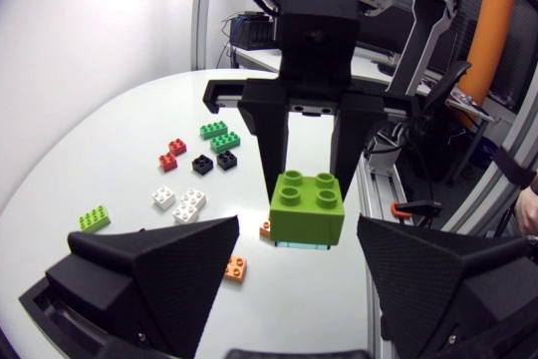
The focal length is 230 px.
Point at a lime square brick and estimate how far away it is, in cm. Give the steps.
Position in the image: (308, 209)
Endpoints: (271, 204), (343, 211)
Span in the image = √((343 − 271)² + (211 − 204)²) = 72 px
Real span ≈ 3.2 cm
Depth = focal length × real span / span in the image = 230 × 3.2 / 72 = 10.2 cm
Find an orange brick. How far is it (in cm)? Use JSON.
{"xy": [237, 265], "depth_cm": 27.2}
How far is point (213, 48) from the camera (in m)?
1.371
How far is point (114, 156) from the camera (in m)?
0.408
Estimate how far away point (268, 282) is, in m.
0.278
